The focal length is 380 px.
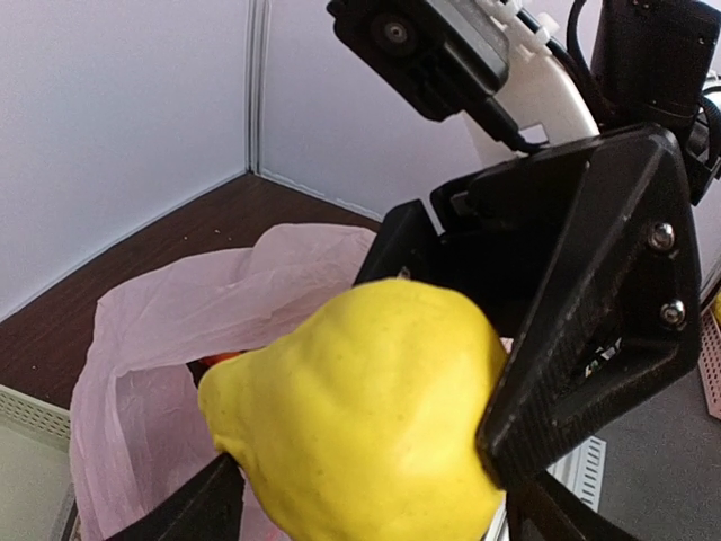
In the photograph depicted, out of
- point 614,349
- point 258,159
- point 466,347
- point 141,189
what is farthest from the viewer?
point 258,159

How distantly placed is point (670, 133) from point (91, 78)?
0.68 m

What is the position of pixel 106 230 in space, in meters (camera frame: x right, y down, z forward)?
(-0.476, -0.093, 0.568)

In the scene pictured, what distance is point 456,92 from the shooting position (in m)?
0.10

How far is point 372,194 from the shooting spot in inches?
30.37

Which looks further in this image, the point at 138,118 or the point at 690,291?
the point at 138,118

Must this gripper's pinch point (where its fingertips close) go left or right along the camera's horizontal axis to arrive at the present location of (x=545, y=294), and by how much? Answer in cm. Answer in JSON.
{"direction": "right", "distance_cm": 3.2}

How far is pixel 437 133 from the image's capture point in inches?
25.19

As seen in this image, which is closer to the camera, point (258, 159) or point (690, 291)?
point (690, 291)

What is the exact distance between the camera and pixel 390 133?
683 mm

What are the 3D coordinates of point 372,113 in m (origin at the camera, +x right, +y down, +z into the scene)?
(0.004, -0.322, 0.677)

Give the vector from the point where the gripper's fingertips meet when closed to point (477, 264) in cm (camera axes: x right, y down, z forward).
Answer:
(3.9, -5.9, 4.5)

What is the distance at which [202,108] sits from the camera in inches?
26.01

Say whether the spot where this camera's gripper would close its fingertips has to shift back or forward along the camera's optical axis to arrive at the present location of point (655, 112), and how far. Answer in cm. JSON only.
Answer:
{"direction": "forward", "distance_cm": 1.8}

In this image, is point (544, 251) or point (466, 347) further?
point (544, 251)

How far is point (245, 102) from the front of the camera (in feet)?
2.48

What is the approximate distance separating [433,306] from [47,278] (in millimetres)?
687

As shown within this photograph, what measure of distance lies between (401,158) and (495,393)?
0.69 meters

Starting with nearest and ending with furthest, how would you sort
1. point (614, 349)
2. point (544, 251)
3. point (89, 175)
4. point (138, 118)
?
point (614, 349), point (544, 251), point (89, 175), point (138, 118)

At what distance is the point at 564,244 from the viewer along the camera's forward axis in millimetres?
71

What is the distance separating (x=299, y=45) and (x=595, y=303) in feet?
2.61

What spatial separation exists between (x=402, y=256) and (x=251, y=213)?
24.77 inches

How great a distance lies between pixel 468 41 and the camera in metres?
0.09

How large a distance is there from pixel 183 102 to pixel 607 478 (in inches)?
36.00

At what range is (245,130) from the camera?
79.7cm

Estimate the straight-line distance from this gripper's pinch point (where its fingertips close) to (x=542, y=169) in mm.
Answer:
99

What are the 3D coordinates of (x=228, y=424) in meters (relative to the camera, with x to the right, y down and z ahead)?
(-0.035, 0.035, 0.084)
